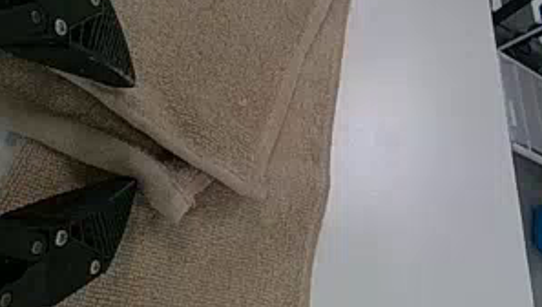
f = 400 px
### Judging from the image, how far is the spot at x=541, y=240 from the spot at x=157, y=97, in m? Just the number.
1.876

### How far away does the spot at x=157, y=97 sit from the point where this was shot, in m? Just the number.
0.217

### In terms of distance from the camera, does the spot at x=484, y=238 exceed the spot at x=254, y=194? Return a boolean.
true

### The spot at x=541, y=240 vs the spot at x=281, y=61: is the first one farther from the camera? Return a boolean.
true

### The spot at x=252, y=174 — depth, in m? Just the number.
0.228

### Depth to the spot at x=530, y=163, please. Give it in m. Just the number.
1.853

